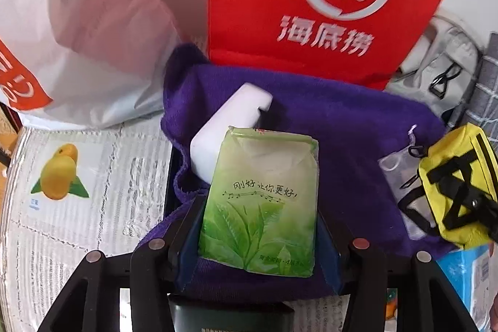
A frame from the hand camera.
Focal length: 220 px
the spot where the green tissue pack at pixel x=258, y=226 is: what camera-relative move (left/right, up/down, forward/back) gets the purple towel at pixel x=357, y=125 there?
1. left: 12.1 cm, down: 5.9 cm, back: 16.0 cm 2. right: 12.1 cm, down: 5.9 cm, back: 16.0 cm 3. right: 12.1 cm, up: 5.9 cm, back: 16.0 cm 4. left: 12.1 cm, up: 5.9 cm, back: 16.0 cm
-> 1.
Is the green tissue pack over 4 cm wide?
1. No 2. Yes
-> 2.
